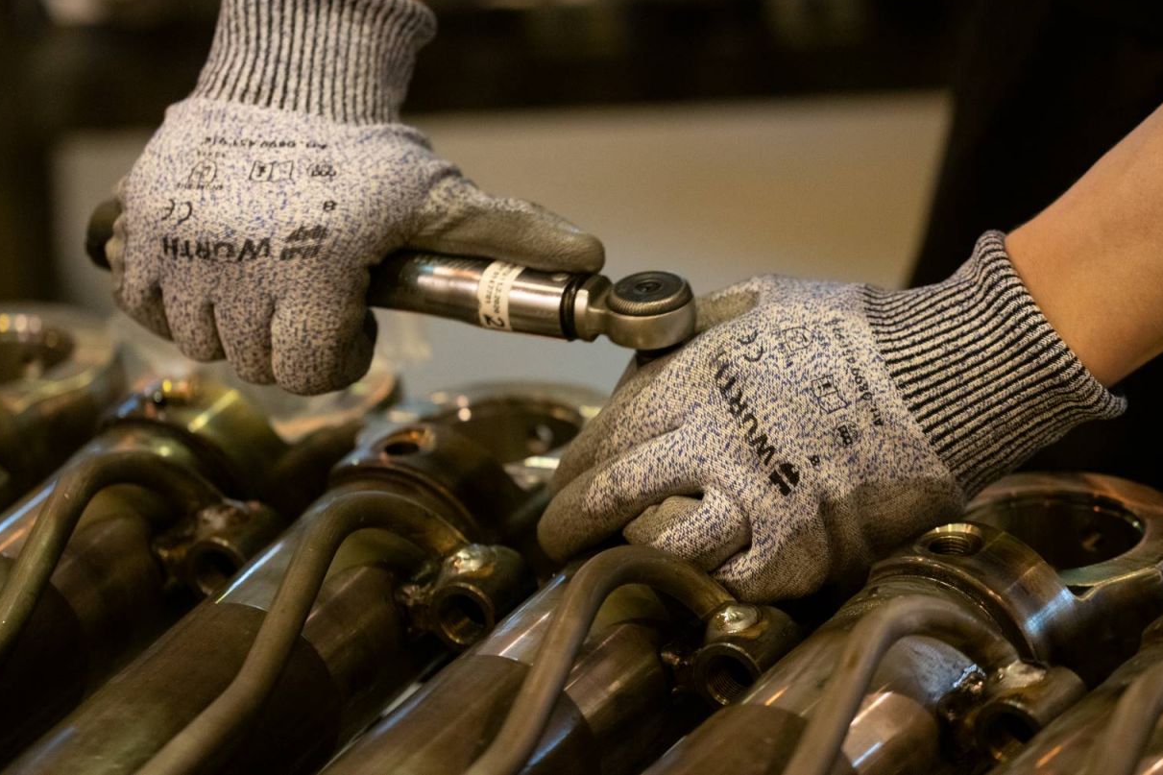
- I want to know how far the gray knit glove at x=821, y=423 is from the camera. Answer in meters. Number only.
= 0.870
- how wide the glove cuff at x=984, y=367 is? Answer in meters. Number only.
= 0.075
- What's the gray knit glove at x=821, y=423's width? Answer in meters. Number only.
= 0.115
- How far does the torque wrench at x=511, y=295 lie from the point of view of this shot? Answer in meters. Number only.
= 0.908
